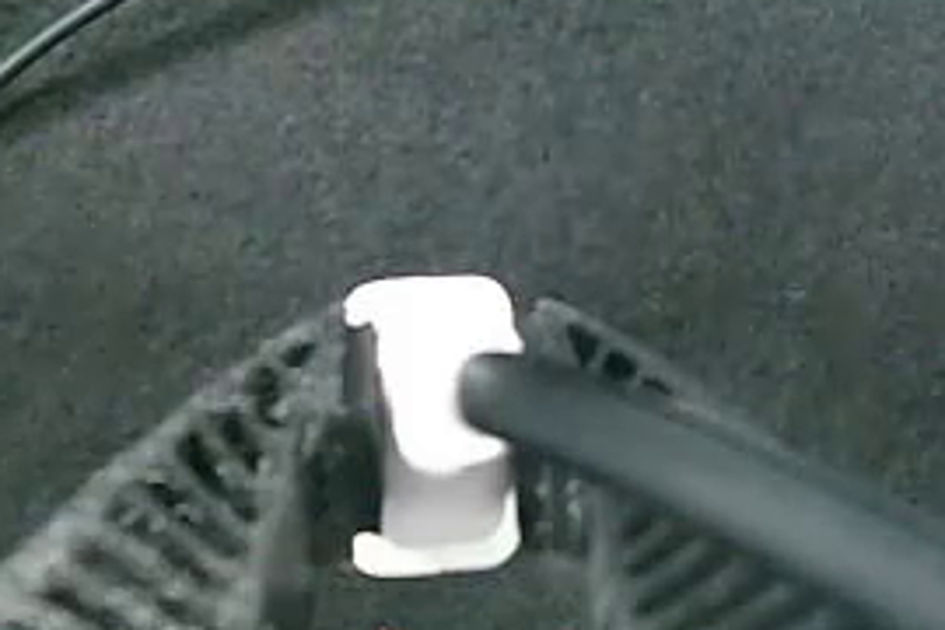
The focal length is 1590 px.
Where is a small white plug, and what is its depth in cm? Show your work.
Pixel: (425, 467)
Edge pixels: (430, 279), (439, 573)
Apparent size = sqrt((439 - 430)^2 + (573 - 279)^2) = 294 px
True size ≈ 2.4 cm
Distance from the camera = focal length * true size / apparent size = 1590 * 2.4 / 294 = 13.0 cm
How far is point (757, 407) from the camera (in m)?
0.207
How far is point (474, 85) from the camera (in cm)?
22.9
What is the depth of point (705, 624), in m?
0.095
